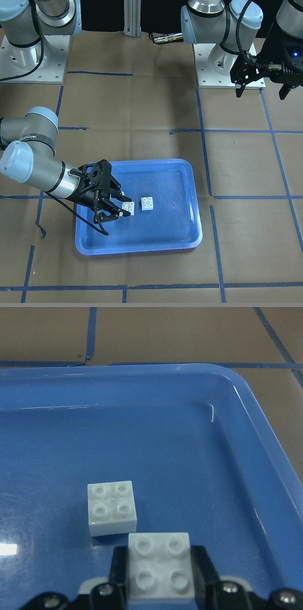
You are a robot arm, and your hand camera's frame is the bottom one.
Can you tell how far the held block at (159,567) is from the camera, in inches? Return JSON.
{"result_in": 5.6}
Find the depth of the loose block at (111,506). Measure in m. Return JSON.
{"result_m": 0.196}
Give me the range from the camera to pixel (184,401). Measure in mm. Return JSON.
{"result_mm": 296}
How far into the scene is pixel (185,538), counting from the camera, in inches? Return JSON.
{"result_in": 6.0}
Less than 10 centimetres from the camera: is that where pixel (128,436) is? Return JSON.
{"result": false}
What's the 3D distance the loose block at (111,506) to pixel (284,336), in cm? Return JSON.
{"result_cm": 34.3}
